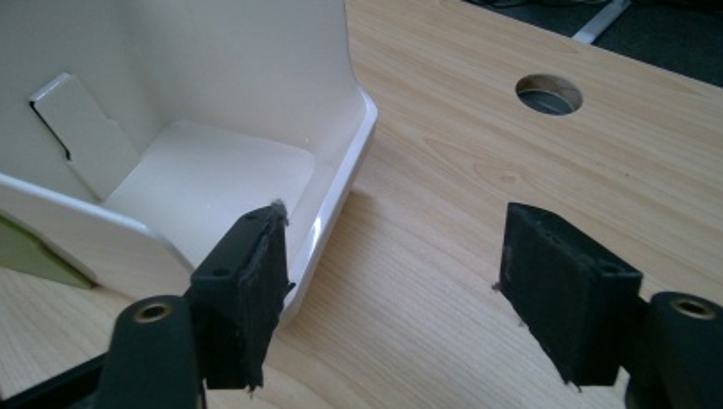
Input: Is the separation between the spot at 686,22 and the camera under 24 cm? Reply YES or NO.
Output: NO
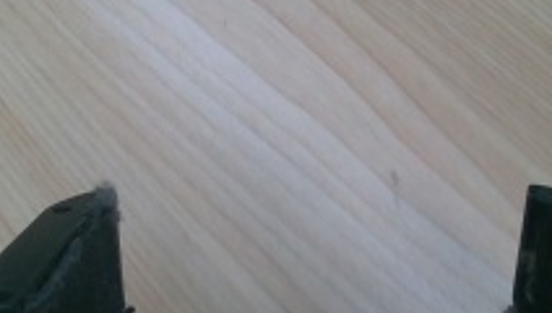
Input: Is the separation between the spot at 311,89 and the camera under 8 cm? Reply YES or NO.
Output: NO
